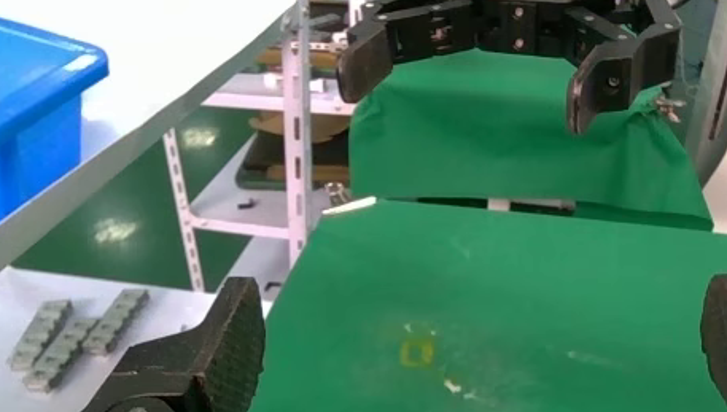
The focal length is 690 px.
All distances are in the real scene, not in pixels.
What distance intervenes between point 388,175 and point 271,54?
0.52 m

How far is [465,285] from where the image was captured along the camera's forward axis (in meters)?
0.75

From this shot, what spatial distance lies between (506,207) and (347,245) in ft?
2.23

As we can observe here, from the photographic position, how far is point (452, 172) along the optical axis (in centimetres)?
136.8

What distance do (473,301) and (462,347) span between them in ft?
0.25

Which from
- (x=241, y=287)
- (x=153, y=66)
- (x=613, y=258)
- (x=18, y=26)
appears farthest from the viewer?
(x=613, y=258)

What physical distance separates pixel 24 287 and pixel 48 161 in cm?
66.4

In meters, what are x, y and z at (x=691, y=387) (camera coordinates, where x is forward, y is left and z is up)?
(0.614, -0.309, -0.171)

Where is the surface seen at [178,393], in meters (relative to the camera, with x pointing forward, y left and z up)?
(0.116, 0.030, -0.031)

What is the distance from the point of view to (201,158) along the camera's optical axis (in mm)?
2765

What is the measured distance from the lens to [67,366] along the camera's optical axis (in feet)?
2.66

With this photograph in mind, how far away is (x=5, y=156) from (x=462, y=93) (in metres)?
1.03

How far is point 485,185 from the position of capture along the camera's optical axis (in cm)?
137.4

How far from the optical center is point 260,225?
5.533 ft

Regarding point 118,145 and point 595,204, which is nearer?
point 118,145

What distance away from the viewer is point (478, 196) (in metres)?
1.39

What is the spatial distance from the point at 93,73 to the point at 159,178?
237.5 centimetres

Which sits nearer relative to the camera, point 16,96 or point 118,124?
point 16,96

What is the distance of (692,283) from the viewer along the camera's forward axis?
2.457 ft

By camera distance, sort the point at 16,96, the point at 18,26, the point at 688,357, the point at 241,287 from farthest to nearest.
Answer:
the point at 688,357 > the point at 18,26 > the point at 16,96 > the point at 241,287

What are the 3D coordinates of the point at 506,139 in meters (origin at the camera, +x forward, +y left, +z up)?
(1.321, -0.277, 0.127)

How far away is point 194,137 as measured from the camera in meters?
2.93

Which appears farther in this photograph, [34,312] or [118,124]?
[34,312]
